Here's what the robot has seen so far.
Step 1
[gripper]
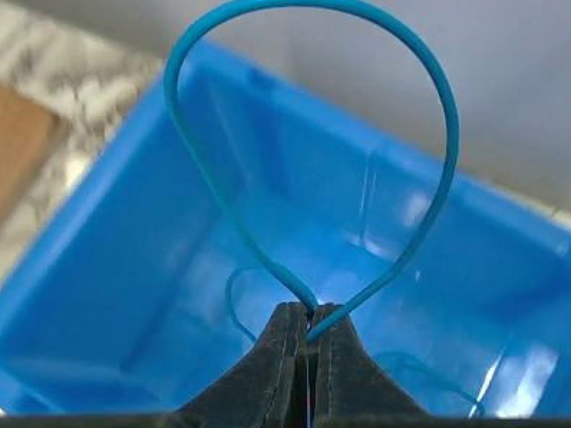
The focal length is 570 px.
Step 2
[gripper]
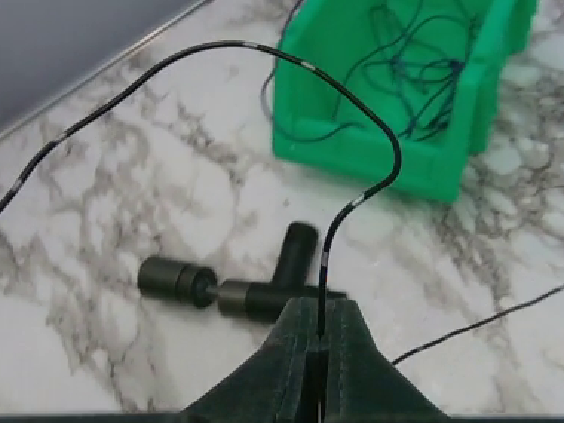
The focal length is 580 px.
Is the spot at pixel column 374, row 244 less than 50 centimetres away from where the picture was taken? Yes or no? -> Yes.
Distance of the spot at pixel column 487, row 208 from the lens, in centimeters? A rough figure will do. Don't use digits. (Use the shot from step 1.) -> Twenty centimetres.
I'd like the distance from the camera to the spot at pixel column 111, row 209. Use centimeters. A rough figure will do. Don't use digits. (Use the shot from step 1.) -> Twenty-two centimetres.
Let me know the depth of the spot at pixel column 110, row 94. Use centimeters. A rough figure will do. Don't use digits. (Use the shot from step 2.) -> Forty-nine centimetres.
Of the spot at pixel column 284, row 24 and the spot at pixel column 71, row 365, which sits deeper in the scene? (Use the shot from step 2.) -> The spot at pixel column 284, row 24.
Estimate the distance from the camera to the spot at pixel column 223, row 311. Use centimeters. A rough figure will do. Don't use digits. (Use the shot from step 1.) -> Thirty centimetres.
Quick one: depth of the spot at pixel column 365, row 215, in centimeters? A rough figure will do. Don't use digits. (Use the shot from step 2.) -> Thirty-six centimetres.
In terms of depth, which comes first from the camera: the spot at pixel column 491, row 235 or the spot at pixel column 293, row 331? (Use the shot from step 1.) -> The spot at pixel column 293, row 331.
